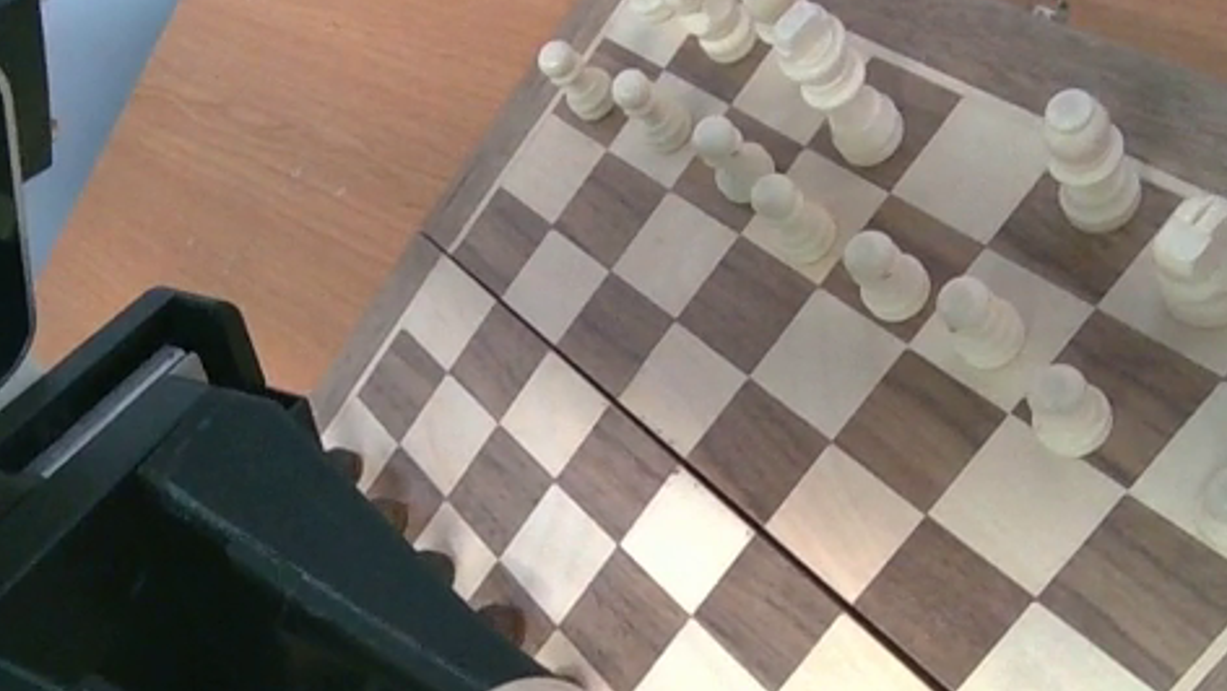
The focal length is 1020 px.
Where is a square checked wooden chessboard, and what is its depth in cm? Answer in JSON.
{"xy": [1150, 663], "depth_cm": 20.5}
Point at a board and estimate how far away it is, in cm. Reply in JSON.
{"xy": [658, 601], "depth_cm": 27.2}
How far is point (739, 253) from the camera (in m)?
0.283
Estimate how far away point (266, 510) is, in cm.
12.3
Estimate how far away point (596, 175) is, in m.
0.320
